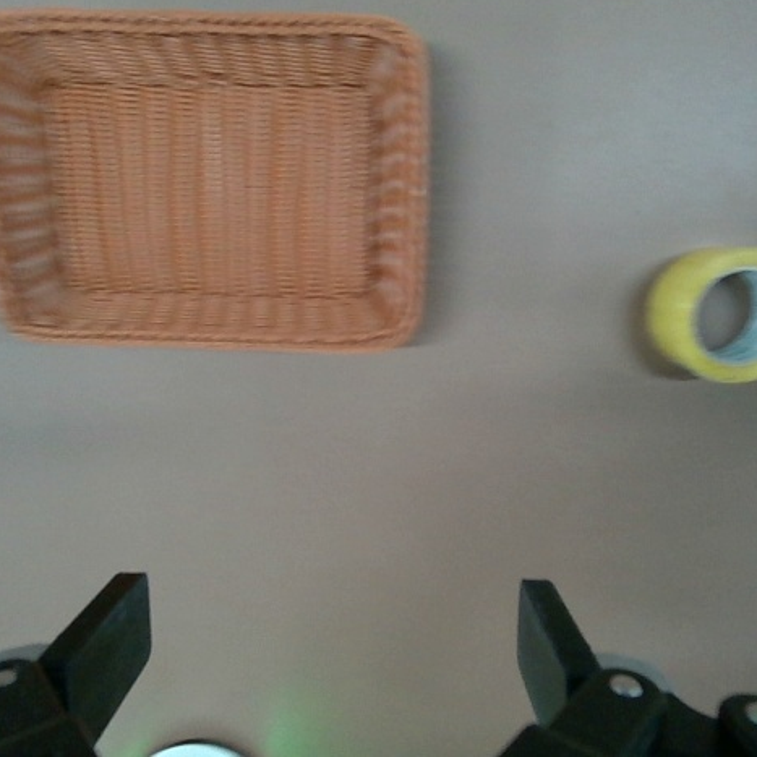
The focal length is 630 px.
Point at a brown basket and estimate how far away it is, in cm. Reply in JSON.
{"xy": [205, 180], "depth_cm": 53.2}
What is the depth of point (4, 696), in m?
0.10
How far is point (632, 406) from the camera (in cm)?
57.5
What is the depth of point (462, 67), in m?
0.51
